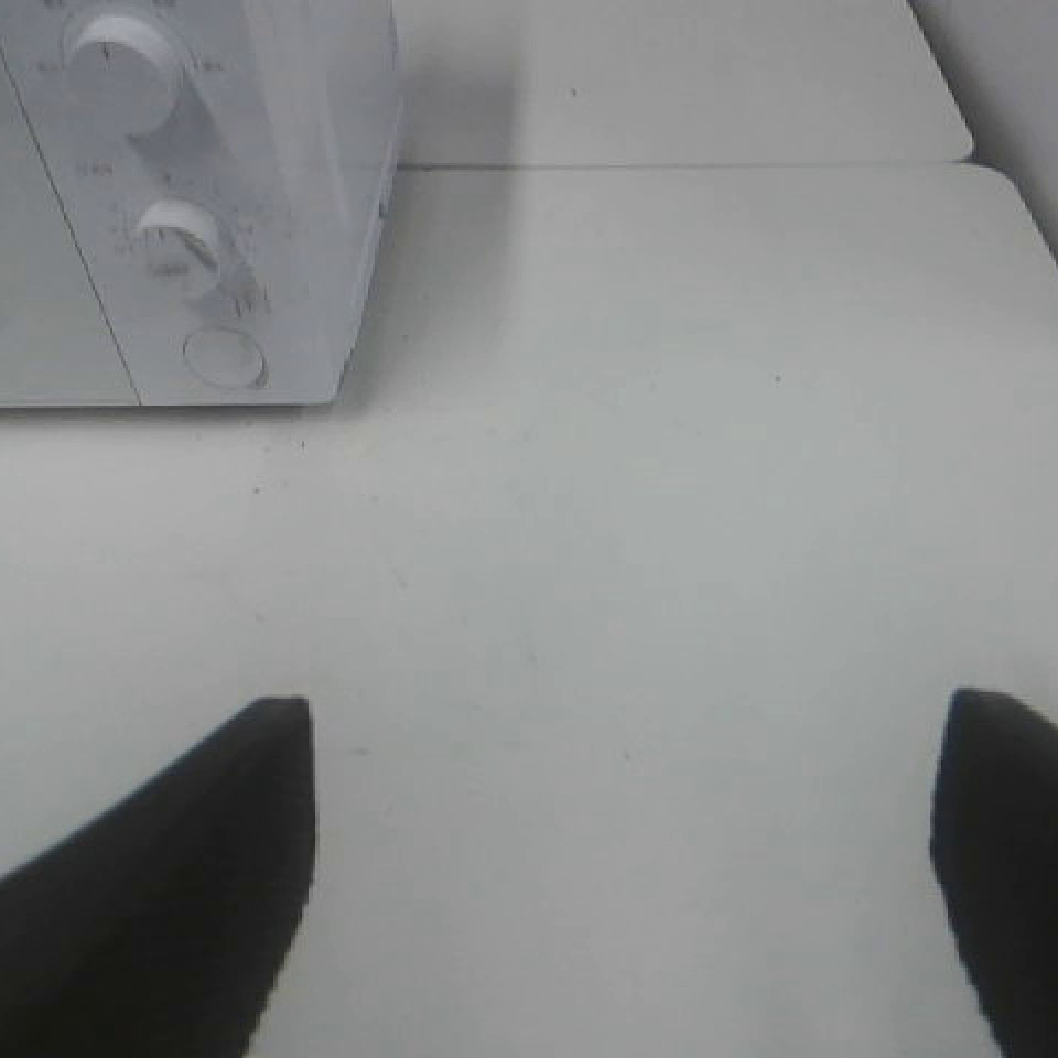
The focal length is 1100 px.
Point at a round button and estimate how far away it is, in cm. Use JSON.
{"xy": [225, 358], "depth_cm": 51.0}
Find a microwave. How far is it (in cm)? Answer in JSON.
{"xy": [157, 175], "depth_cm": 44.2}
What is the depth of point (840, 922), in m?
0.371
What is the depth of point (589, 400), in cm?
56.0
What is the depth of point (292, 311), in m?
0.493
